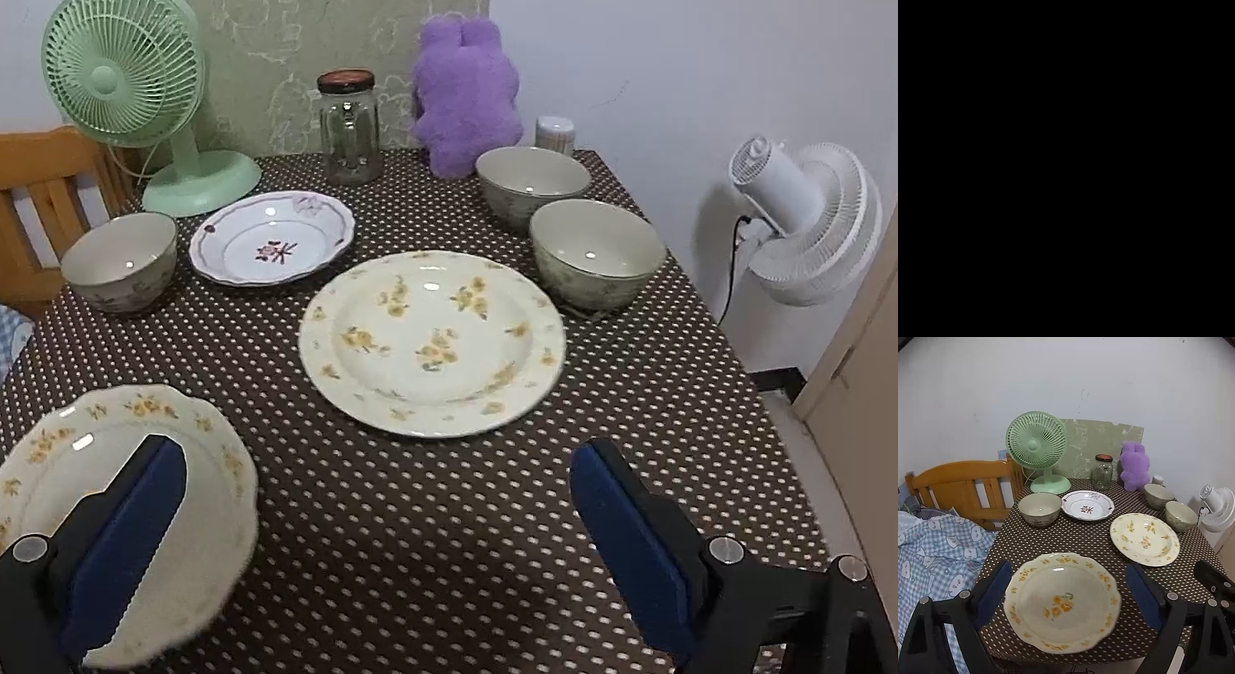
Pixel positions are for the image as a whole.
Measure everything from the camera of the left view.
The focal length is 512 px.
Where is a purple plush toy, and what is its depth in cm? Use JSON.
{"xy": [464, 98], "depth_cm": 58.8}
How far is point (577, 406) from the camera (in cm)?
35.7
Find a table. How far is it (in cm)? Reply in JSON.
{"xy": [464, 562], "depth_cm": 27.3}
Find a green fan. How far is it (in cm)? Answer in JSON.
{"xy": [133, 90], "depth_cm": 46.4}
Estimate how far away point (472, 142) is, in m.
0.603
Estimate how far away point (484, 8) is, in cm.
60.0
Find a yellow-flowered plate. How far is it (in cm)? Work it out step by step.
Position in the image: (431, 342)
Edges: (298, 345), (565, 345)
Size in the image = 565 - 298 = 267 px
True size ≈ 20.0 cm
Depth = focal length * true size / size in the image = 512 * 20.0 / 267 = 38.4 cm
